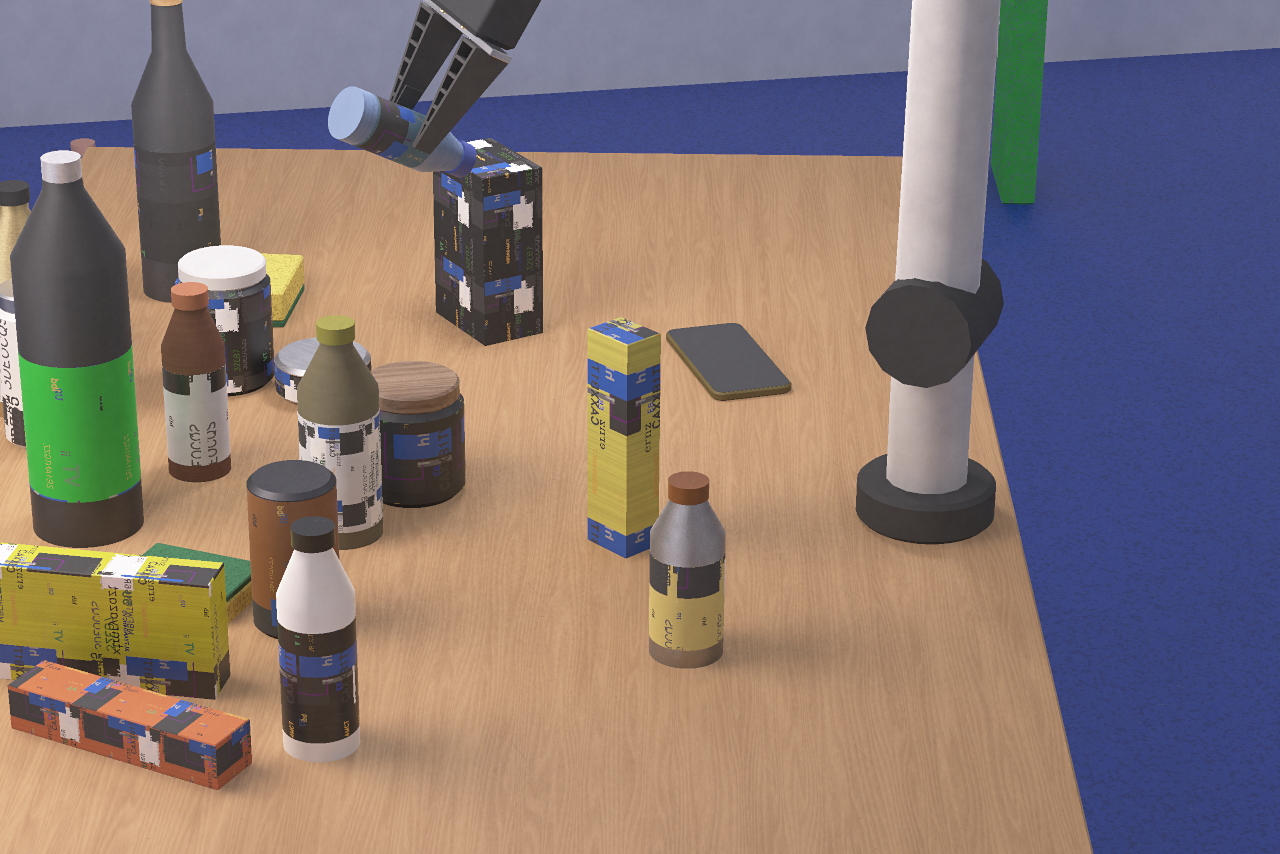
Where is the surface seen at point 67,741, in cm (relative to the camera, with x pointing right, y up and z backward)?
(-39.9, -21.9, -207.0)

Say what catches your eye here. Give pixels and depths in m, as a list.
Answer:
- jar [237,310]: 2.582 m

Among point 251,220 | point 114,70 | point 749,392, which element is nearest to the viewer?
point 749,392

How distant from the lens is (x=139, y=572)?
2109 mm

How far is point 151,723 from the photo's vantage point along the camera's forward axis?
2.030m

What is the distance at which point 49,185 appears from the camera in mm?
2255

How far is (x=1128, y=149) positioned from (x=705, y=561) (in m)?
3.851

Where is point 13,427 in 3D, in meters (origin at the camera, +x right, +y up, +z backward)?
(-0.528, 0.000, -2.505)

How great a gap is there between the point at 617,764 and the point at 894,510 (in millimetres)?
409

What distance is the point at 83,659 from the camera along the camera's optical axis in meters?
2.137

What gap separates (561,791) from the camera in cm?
202.2

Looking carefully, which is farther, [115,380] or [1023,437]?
[1023,437]

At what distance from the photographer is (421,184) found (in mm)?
3121

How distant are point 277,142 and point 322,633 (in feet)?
12.833

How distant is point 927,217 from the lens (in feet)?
7.465

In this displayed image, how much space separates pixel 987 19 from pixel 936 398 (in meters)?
0.307

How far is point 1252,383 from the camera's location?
15.723 ft

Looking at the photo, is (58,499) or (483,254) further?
(483,254)
